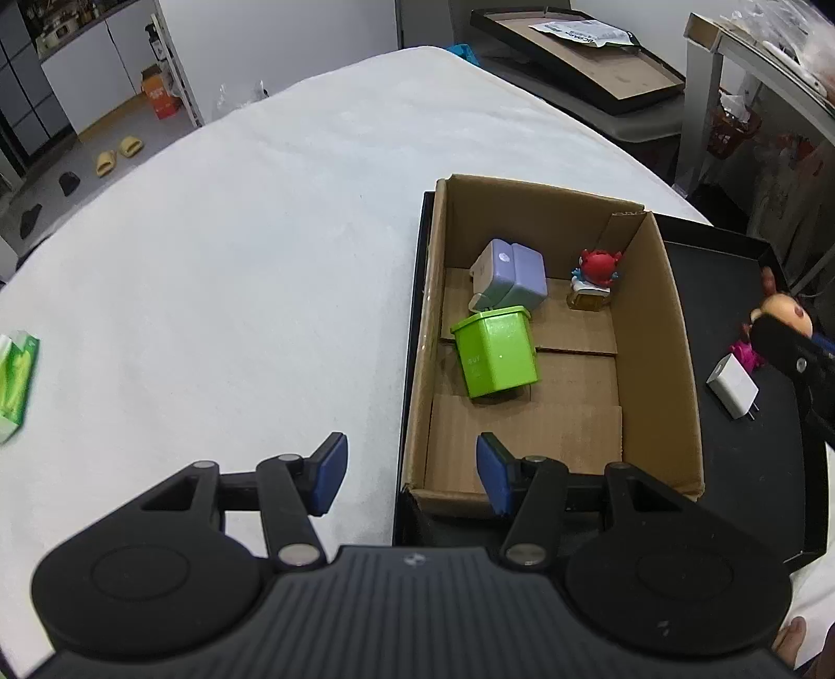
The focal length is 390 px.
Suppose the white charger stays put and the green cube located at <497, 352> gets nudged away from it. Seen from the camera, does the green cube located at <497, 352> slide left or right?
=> Left
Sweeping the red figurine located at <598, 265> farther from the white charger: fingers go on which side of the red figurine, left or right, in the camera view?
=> Right
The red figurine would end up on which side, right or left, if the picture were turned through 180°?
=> Left
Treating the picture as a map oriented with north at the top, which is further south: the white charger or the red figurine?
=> The white charger
